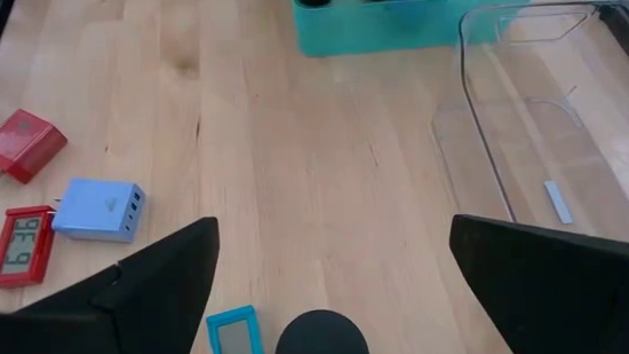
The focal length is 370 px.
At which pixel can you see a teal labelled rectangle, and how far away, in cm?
[235, 353], 26.1 cm

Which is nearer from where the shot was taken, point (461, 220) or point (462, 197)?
point (461, 220)

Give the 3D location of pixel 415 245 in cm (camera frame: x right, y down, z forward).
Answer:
(8.4, 5.7, 31.3)

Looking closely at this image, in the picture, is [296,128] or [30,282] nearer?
[30,282]

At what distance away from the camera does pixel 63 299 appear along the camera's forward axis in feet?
0.200

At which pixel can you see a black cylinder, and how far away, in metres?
[323, 345], 0.185 metres

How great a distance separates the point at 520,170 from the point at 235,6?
0.371 m

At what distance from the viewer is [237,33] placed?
43.1cm

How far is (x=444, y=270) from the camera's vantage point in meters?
0.304

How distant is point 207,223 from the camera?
0.329ft

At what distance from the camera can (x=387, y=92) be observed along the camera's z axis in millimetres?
392

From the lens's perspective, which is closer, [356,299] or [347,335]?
[347,335]

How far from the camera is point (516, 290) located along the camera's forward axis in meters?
0.082

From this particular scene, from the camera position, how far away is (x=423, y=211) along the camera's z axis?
32.8cm

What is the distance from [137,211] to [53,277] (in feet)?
0.267

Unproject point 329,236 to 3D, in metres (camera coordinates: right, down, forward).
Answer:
(0.013, 0.050, 0.315)

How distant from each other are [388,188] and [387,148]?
0.141ft

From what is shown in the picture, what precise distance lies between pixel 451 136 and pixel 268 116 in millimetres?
182

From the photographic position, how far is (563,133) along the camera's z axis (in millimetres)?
370
